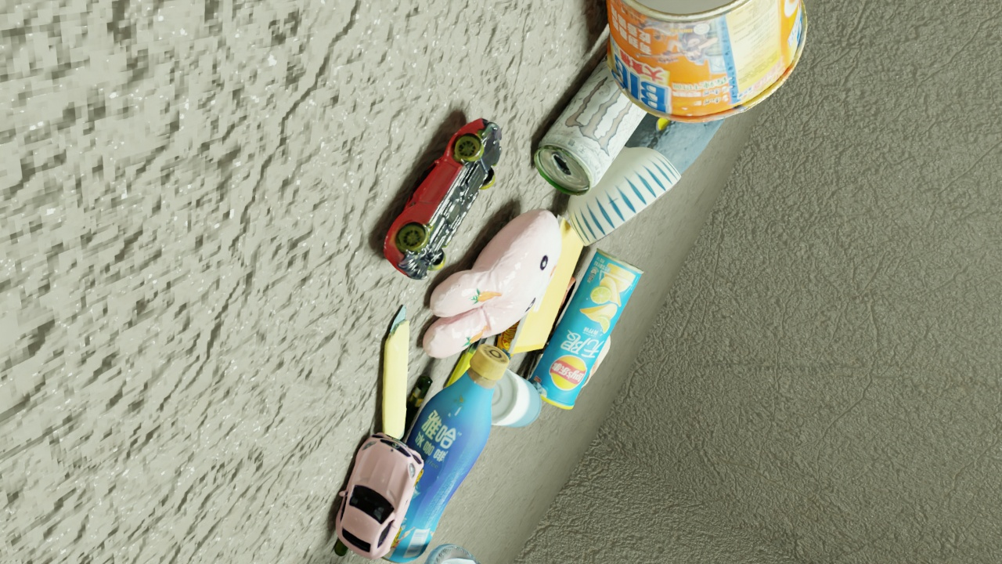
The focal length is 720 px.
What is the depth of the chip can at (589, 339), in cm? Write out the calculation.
Edges: (620, 260), (548, 403)
True size across the line of sight: about 21.4 cm
Size in pixels = sqrt((620 - 548)^2 + (403 - 260)^2) = 160 px
Distance = focal length * true size / size in pixels = 720 * 21.4 / 160 = 96.3 cm
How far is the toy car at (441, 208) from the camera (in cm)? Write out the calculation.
Edges: (493, 122), (401, 273)
True size across the line of sight: about 10.6 cm
Size in pixels = sqrt((493 - 401)^2 + (273 - 122)^2) = 177 px
Distance = focal length * true size / size in pixels = 720 * 10.6 / 177 = 43.1 cm
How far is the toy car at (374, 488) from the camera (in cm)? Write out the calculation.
Edges: (397, 439), (354, 551)
True size across the line of sight: about 9.8 cm
Size in pixels = sqrt((397 - 354)^2 + (551 - 439)^2) = 120 px
Distance = focal length * true size / size in pixels = 720 * 9.8 / 120 = 58.8 cm
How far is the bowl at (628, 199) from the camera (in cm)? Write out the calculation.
Edges: (573, 229), (663, 155)
True size across the line of sight: about 11.6 cm
Size in pixels = sqrt((663 - 573)^2 + (229 - 155)^2) = 117 px
Distance = focal length * true size / size in pixels = 720 * 11.6 / 117 = 71.4 cm
